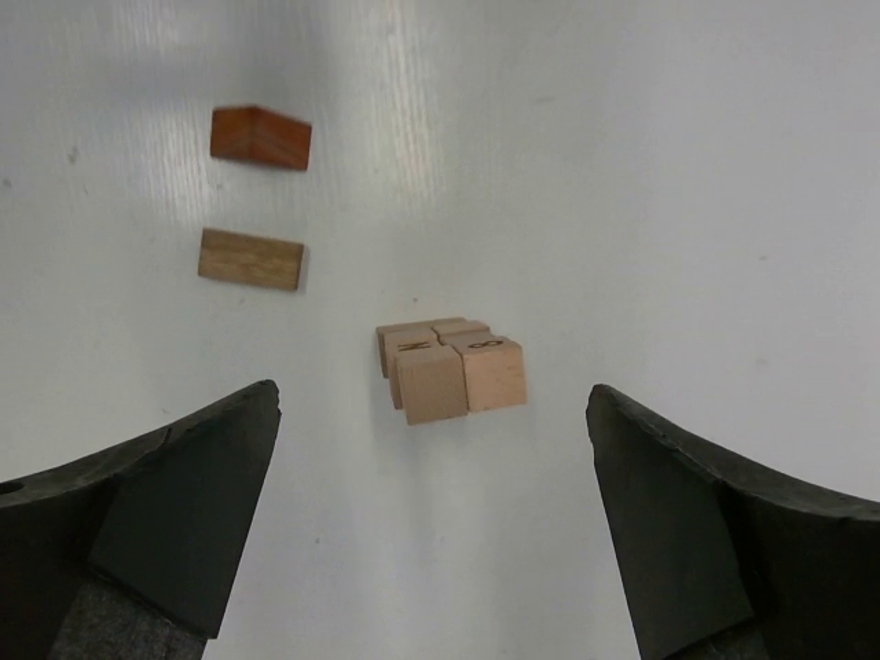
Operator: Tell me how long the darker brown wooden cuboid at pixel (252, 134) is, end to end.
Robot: about 58 mm
